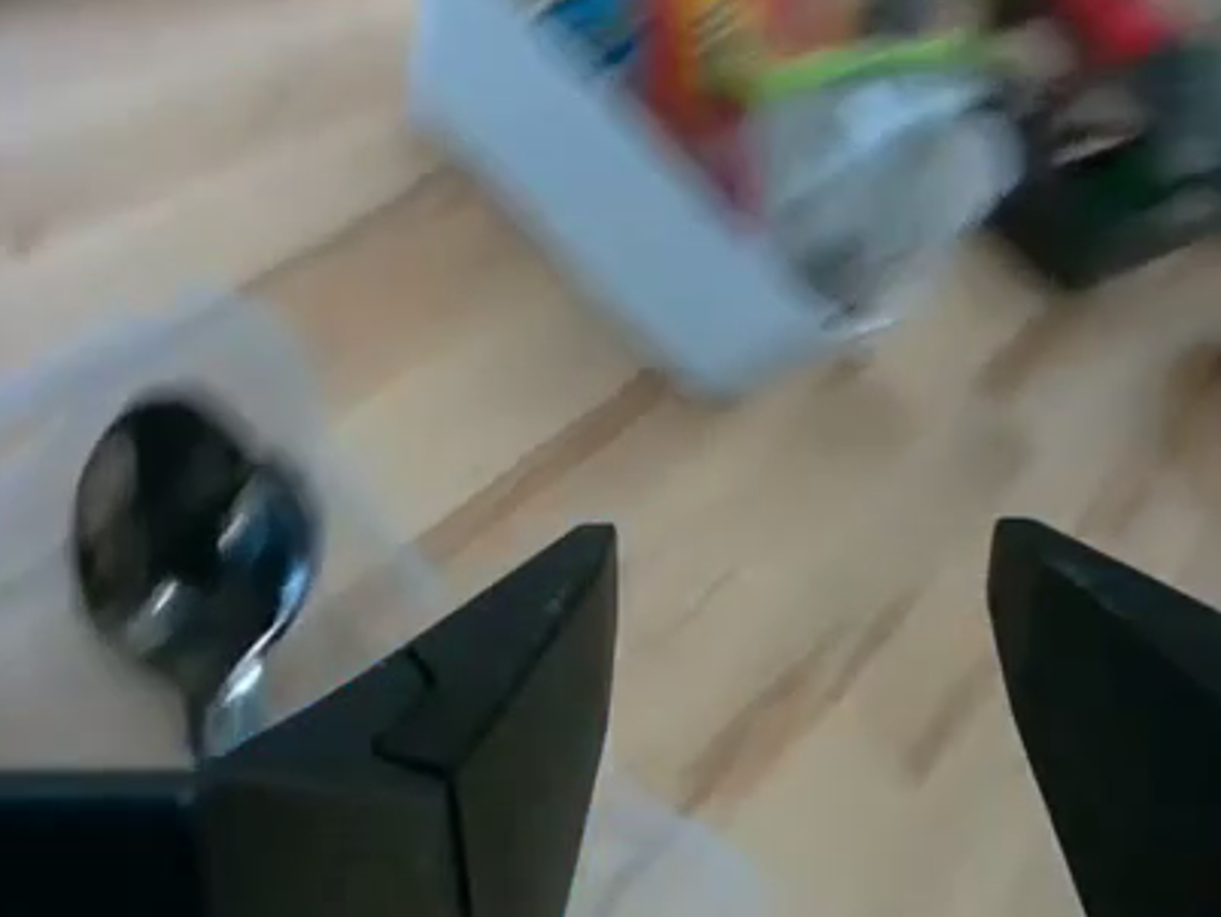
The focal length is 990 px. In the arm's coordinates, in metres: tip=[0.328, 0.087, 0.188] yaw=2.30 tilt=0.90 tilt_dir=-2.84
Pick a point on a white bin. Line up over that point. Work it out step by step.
White bin: at (599, 186)
Spot straight below the gripper: (416, 739)
Gap right in the image: about 0.028 m
Gap up in the image: about 0.169 m
Image right, in the arm's axes = (cos(yaw), sin(yaw)) = (cos(2.30), sin(2.30)) = (-0.666, 0.746)
Image up, in the arm's axes = (-sin(yaw), cos(yaw)) = (-0.746, -0.666)
Move = gap right * image right + gap up * image up = 0.028 * (-0.666, 0.746) + 0.169 * (-0.746, -0.666) = (-0.145, -0.092) m
Target = tip + move = (0.328, 0.087) + (-0.145, -0.092) = (0.183, -0.005) m
Length of the move = sqrt((-0.145)^2 + (-0.092)^2) = 0.172 m
Lined up to begin with (within 0.02 m)? 0.172 >= 0.02, so no
